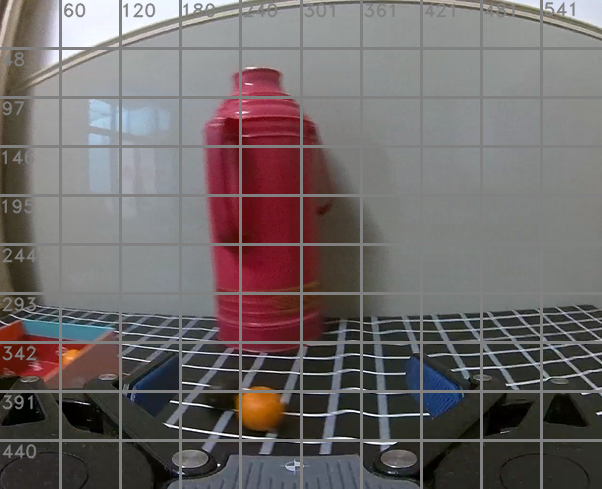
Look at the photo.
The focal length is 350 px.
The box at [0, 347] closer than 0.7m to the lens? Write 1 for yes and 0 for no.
1
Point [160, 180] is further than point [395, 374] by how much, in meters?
0.235m.
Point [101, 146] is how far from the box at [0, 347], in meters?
0.428m.
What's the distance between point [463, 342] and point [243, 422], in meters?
0.294m.
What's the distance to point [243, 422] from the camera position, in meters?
0.257m.
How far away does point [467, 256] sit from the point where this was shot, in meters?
0.516m.
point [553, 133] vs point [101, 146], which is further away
Point [101, 146].
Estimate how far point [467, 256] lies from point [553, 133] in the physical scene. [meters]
0.273m.
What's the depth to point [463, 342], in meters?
0.406m.
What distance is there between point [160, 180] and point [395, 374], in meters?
0.485m.
